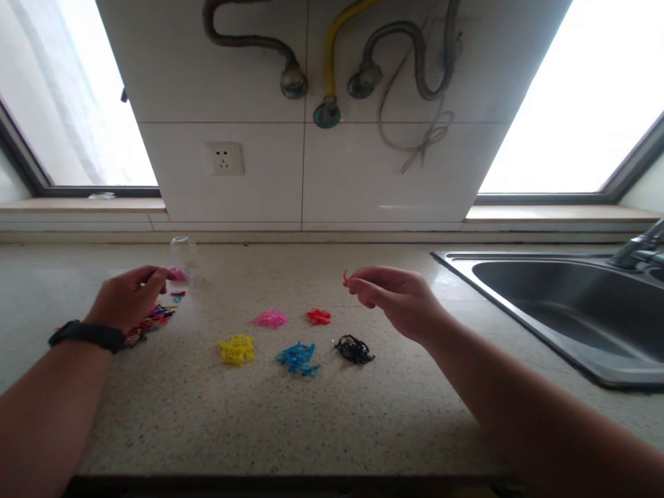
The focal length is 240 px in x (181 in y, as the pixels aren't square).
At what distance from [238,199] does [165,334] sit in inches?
17.25

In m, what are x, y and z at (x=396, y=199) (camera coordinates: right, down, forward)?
(0.158, -0.165, 0.666)

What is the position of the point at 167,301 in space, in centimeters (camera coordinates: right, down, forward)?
(-29.7, 12.6, 39.4)

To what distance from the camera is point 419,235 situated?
0.749 meters

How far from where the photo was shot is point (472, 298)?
49.6cm

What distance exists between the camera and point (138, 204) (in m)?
0.609

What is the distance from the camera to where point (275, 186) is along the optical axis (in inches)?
23.80

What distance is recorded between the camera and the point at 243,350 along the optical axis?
1.010ft

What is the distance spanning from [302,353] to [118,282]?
27.5cm

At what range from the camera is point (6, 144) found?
559mm

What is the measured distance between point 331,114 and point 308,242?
1.274ft

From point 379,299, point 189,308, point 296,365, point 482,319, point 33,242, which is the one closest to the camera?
point 379,299

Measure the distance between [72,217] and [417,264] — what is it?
36.33 inches

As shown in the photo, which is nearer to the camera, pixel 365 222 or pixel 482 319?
pixel 482 319

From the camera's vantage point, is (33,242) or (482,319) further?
(33,242)

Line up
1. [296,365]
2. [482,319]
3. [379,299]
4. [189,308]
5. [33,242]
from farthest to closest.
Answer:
[33,242] > [482,319] > [189,308] > [296,365] > [379,299]

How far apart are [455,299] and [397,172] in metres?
0.394

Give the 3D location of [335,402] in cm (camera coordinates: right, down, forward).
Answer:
(0.3, 22.4, 26.5)

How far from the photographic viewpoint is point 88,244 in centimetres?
58.1

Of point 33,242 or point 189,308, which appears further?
point 33,242

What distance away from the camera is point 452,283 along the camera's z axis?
54.0cm

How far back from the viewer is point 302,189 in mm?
619

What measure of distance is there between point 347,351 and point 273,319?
0.125 meters
